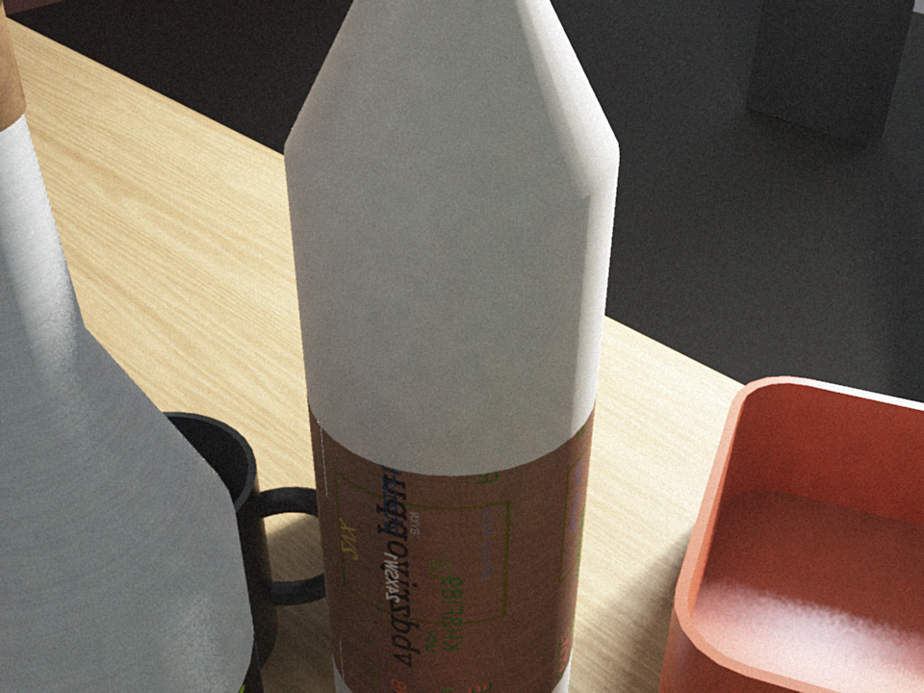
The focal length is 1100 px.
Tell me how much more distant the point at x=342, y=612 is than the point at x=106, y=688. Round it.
approximately 15 centimetres
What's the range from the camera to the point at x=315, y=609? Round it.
approximately 46 centimetres
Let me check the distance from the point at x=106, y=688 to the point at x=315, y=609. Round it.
approximately 25 centimetres
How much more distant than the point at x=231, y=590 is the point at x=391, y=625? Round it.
approximately 11 centimetres
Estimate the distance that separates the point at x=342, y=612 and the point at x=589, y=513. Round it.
approximately 18 centimetres
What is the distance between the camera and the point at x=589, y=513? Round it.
approximately 51 centimetres
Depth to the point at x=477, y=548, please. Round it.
approximately 32 centimetres
